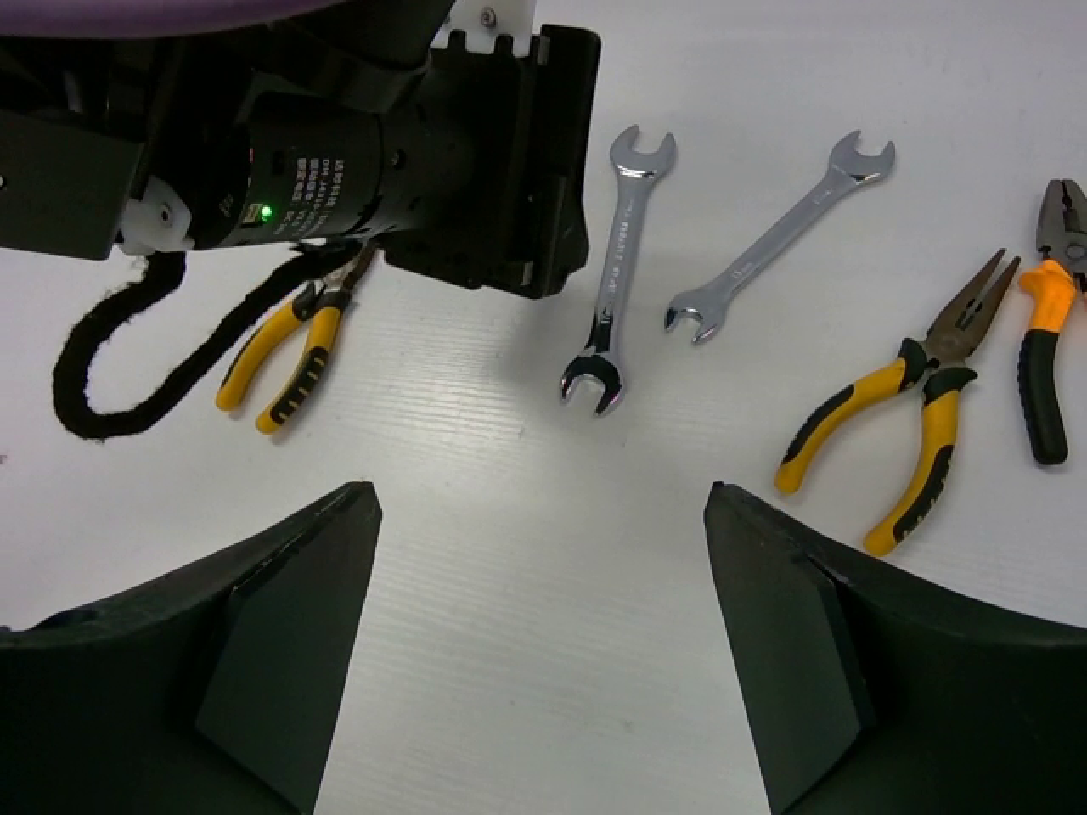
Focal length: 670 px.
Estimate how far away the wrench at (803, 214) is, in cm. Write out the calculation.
Real span: about 12.9 cm
Edges: (694, 318), (866, 155)
Span in the image = sqrt((866 - 694)^2 + (318 - 155)^2) = 237 px
Distance = focal length * real span / span in the image = 670 * 12.9 / 237 = 36.5 cm
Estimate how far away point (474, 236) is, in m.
0.247
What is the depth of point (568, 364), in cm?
35.7
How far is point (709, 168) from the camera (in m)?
0.377
